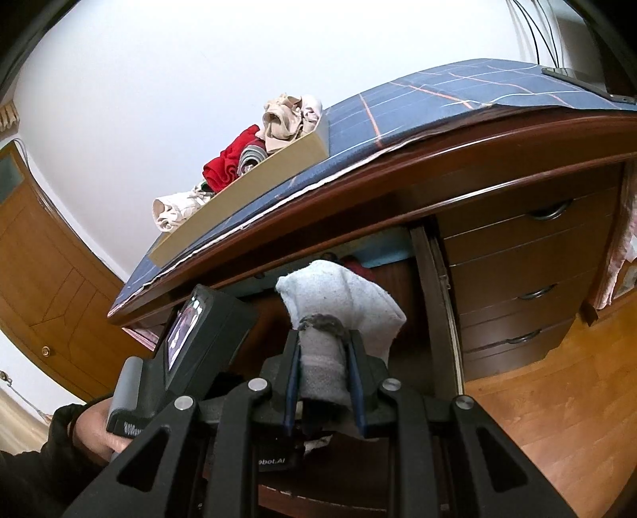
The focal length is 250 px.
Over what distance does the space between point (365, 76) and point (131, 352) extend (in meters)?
2.052

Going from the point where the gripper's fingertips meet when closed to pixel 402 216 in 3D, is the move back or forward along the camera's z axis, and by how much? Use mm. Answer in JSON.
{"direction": "forward", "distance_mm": 54}

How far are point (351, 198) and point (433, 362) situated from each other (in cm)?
12.4

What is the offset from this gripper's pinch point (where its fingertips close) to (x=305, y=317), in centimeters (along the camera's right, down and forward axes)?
(-0.9, -1.5, -1.1)

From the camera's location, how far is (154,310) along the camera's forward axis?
0.380m

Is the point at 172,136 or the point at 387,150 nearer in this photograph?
the point at 387,150

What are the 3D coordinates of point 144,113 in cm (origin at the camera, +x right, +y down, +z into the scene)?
(-65.2, -59.4, 57.4)

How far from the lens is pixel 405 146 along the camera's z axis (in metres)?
0.152

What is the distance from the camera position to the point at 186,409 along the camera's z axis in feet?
0.209

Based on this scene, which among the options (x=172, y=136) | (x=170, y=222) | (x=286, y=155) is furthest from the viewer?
(x=172, y=136)

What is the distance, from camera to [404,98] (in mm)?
262

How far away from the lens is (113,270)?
1287 millimetres

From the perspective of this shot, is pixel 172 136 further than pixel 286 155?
Yes

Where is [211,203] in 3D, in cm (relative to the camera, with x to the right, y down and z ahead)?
(-12.4, -8.0, 24.9)

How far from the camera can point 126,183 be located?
32.02 inches

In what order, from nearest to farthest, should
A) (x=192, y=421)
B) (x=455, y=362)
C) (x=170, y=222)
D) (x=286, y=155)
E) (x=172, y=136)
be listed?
(x=192, y=421)
(x=455, y=362)
(x=286, y=155)
(x=170, y=222)
(x=172, y=136)

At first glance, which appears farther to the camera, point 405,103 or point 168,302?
point 168,302

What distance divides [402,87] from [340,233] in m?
0.366

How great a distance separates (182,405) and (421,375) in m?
0.190

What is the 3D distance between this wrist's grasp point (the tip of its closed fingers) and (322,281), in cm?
3.3

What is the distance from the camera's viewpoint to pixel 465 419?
57 mm

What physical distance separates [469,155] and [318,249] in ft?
0.496

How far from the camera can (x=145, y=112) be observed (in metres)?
0.572

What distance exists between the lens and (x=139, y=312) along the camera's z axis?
408mm

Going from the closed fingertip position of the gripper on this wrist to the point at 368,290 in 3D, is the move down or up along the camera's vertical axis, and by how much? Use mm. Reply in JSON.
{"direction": "up", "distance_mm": 28}

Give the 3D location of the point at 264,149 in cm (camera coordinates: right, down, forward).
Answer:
(-7.7, -17.2, 29.9)

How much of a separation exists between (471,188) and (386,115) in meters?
0.146
